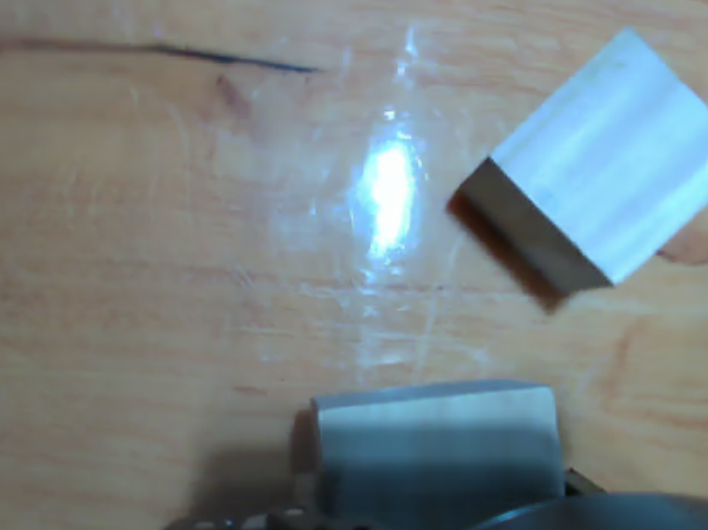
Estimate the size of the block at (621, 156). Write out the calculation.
Real span: about 7.7 cm
Endpoints: (521, 252), (691, 91)
Apparent span = sqrt((691 - 521)^2 + (252 - 91)^2) = 234 px
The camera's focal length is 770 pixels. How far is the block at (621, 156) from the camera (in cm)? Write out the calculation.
Depth = focal length * real span / apparent span = 770 * 7.7 / 234 = 25.3 cm
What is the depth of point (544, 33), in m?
0.304
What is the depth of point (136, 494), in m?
0.306
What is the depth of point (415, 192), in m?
0.305
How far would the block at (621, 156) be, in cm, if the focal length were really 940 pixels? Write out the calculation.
Depth = focal length * real span / apparent span = 940 * 7.7 / 234 = 30.9 cm
